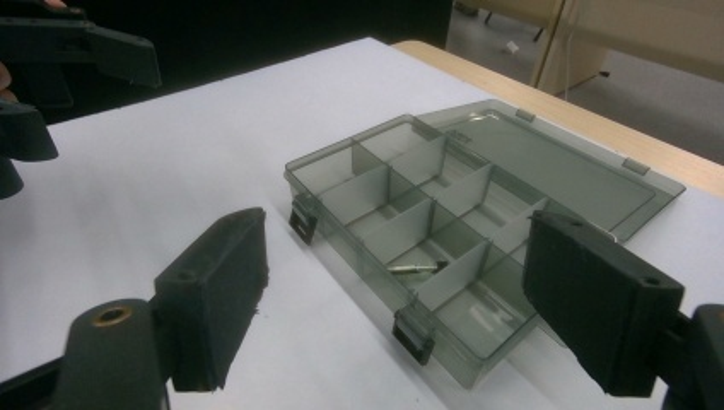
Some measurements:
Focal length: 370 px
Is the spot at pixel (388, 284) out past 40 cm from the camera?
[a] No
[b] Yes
a
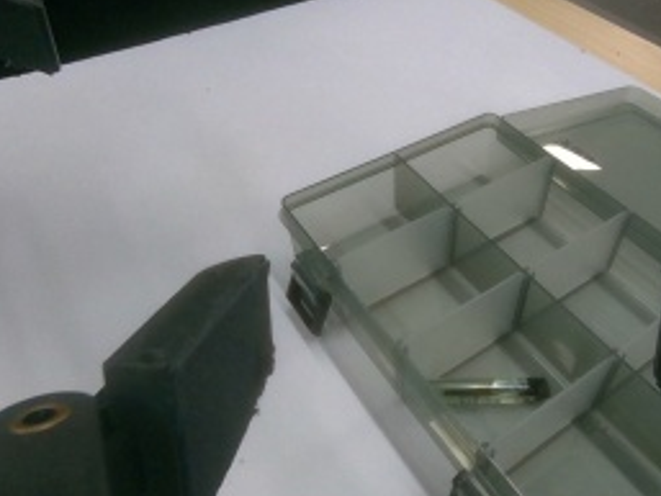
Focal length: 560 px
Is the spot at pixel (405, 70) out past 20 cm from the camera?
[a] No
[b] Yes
b
